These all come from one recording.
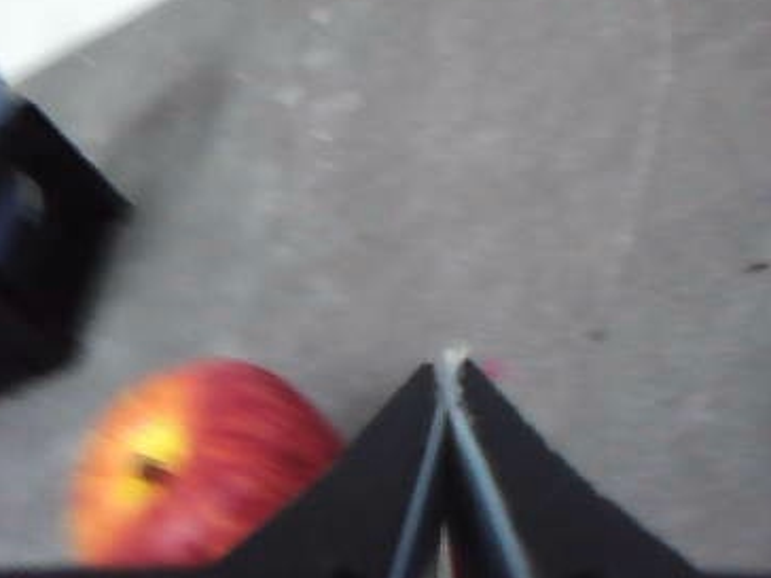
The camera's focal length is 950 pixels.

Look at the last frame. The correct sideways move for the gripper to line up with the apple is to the left.
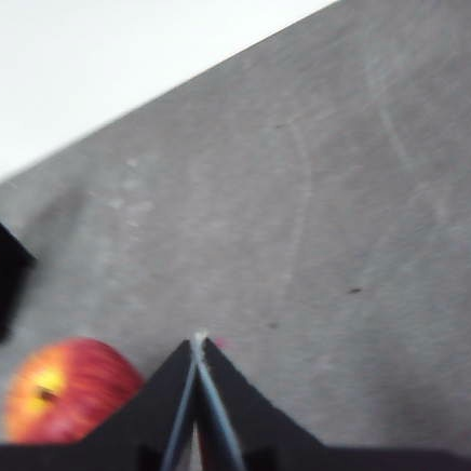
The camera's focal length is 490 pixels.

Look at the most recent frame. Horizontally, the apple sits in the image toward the left.
